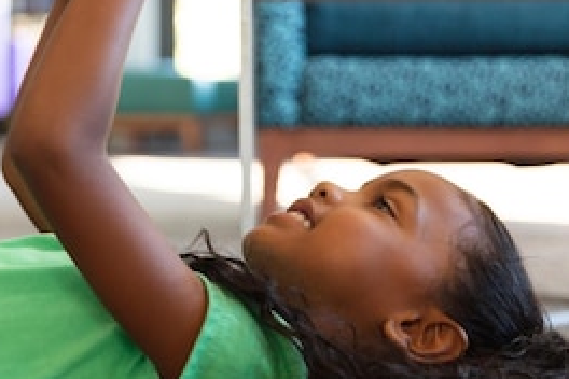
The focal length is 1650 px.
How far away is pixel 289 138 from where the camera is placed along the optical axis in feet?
9.11

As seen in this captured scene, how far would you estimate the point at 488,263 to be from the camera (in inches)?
39.6

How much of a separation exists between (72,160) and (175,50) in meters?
7.22

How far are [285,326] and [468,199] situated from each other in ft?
0.47

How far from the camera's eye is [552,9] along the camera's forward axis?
112 inches

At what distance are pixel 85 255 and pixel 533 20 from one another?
2.02 meters

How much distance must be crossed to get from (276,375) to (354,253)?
9 centimetres

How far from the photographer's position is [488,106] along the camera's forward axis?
9.21 feet

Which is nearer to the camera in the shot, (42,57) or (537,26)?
(42,57)

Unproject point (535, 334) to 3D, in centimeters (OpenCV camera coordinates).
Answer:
(16, 9, 105)

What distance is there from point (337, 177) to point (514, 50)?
80.1 inches

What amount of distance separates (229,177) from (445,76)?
7.45 feet

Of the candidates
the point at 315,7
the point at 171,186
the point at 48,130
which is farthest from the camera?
the point at 171,186

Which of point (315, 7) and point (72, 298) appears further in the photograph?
point (315, 7)

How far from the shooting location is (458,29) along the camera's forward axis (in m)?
2.87

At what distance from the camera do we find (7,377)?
1.00 metres

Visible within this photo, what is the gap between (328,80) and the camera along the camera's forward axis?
277cm

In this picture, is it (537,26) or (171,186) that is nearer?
(537,26)

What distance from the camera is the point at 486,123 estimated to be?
282 cm

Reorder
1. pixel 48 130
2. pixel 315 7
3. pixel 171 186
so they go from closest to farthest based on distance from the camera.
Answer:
pixel 48 130 → pixel 315 7 → pixel 171 186

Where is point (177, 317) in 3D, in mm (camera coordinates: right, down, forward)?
(-61, 73, 941)

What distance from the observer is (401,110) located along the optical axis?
279 cm

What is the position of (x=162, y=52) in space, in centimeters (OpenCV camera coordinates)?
(-60, -68, 813)
